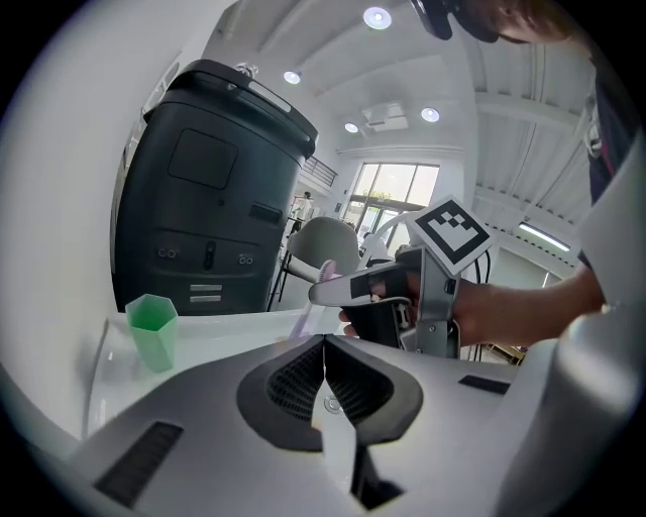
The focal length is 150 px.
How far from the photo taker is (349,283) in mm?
144

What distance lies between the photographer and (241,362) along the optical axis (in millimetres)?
60

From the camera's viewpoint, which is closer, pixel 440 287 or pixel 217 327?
pixel 440 287

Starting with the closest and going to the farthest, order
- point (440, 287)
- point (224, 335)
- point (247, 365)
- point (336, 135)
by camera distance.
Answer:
point (247, 365)
point (440, 287)
point (224, 335)
point (336, 135)

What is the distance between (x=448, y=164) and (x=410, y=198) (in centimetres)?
167.9

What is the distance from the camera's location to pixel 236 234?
413 millimetres

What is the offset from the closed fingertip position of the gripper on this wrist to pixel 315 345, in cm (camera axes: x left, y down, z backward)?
(1.2, 0.2, 2.1)

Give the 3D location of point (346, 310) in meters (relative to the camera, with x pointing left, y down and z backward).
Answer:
(-0.026, 0.055, -0.158)

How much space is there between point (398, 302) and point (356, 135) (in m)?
7.553

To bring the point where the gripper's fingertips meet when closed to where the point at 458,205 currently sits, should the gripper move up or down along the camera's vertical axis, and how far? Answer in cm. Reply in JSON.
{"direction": "up", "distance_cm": 10.3}

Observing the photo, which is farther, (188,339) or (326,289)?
(188,339)

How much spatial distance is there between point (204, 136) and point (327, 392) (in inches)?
24.10

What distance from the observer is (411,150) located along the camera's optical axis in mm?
4152

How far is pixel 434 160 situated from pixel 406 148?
3.414ft

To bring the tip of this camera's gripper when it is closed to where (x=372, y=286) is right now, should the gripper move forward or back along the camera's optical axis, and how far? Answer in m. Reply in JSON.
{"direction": "forward", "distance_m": 0.025}

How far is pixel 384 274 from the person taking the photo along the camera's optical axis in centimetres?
13.2

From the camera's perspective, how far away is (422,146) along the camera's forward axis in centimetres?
368.3

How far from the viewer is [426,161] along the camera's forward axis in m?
3.931

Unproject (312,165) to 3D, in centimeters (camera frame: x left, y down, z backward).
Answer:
(40.2, -386.6, -568.9)

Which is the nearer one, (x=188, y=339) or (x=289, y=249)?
(x=188, y=339)

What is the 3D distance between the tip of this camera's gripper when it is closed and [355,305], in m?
0.038

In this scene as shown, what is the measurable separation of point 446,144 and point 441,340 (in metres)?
5.844

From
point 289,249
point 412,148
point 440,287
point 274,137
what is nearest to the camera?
point 440,287

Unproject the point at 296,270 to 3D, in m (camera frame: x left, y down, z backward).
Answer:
(0.165, 0.072, -0.961)

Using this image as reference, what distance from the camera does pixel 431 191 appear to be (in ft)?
13.310

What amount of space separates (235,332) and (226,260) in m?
0.249

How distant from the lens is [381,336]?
14.2 cm
